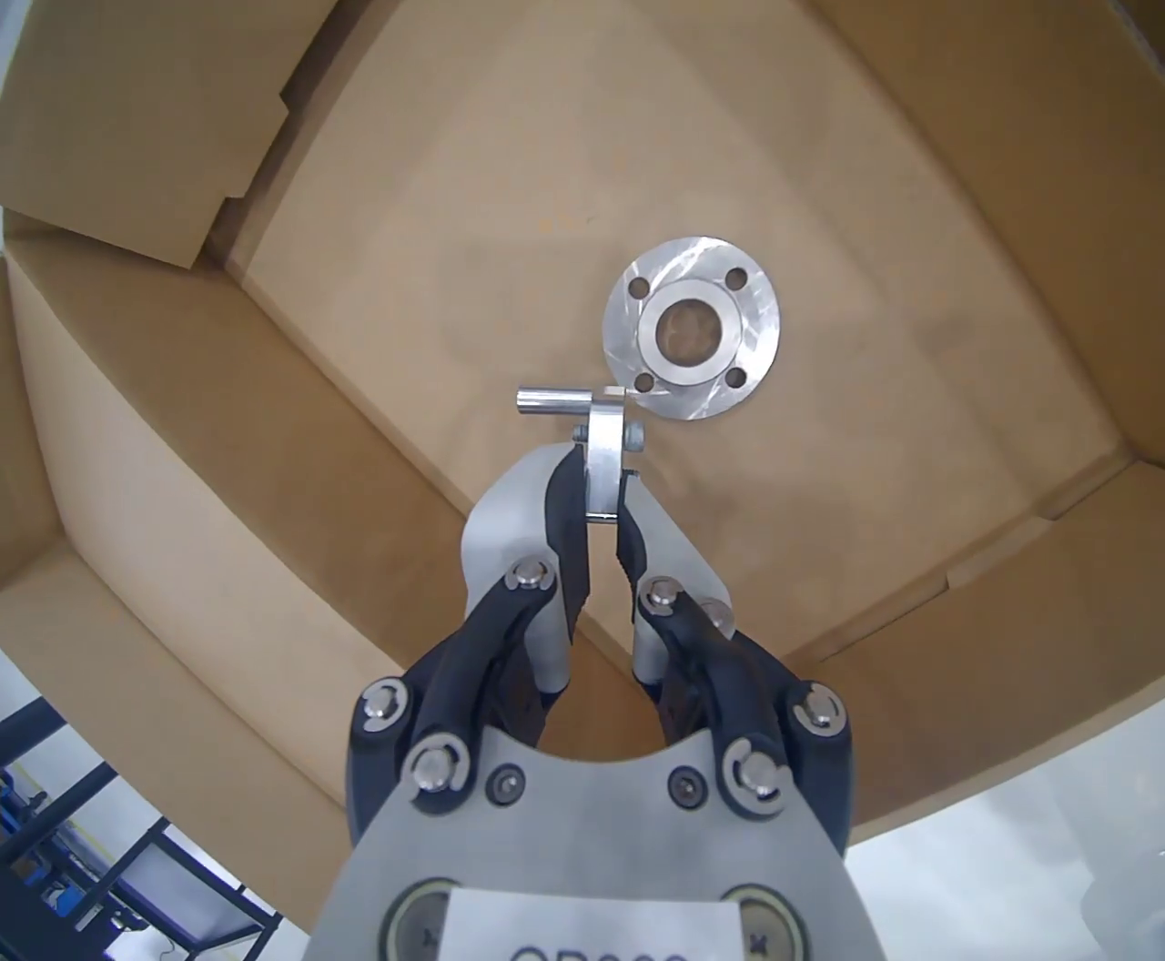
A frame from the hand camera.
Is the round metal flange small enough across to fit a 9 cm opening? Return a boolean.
True
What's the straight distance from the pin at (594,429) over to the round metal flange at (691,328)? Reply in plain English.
My estimate is 5.5 cm.
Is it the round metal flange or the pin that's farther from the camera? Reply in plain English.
The farther one is the round metal flange.
